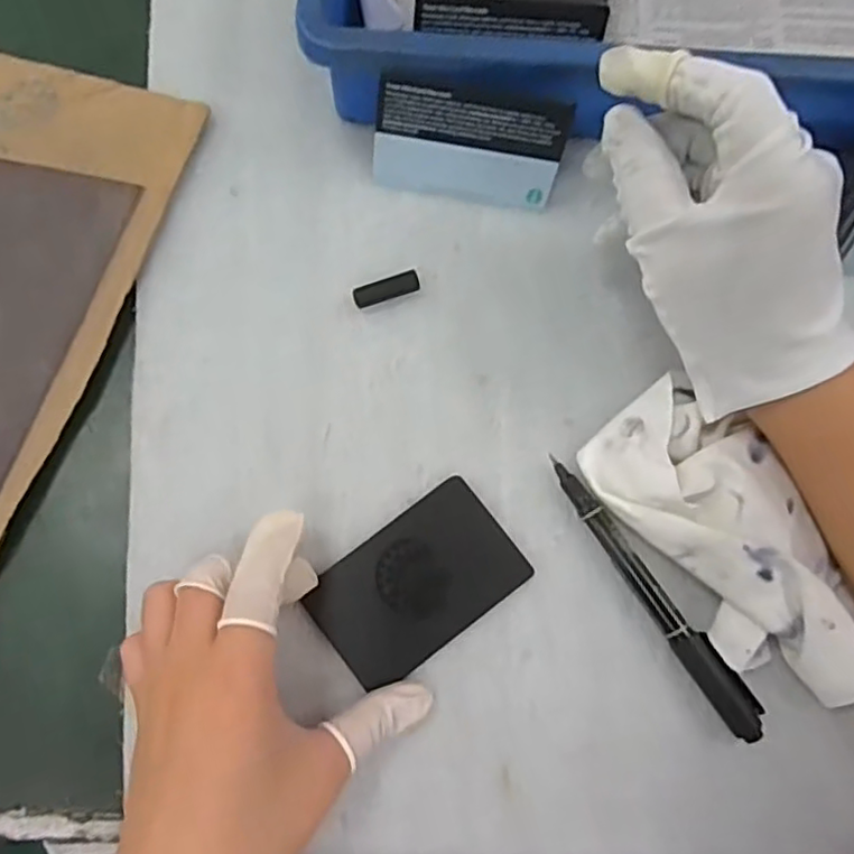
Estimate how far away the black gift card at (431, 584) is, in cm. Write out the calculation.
Edges: (333, 650), (500, 524)
True size parallel to the image plane ≈ 8.8 cm
Size in the image = √((500 - 333)² + (650 - 524)²) = 209 px
Focal length ≈ 700 px
Depth = focal length × true size / size in the image = 700 × 8.8 / 209 = 29.5 cm
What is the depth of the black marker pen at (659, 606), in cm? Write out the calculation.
Edges: (552, 459), (761, 740)
True size parallel to the image plane ≈ 14.6 cm
Size in the image = √((761 - 552)² + (740 - 459)²) = 350 px
Depth = focal length × true size / size in the image = 700 × 14.6 / 350 = 29.2 cm
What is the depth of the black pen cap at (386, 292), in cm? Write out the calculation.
Edges: (353, 301), (419, 279)
True size parallel to the image plane ≈ 3.2 cm
Size in the image = √((419 - 353)² + (301 - 279)²) = 70 px
Depth = focal length × true size / size in the image = 700 × 3.2 / 70 = 32.0 cm
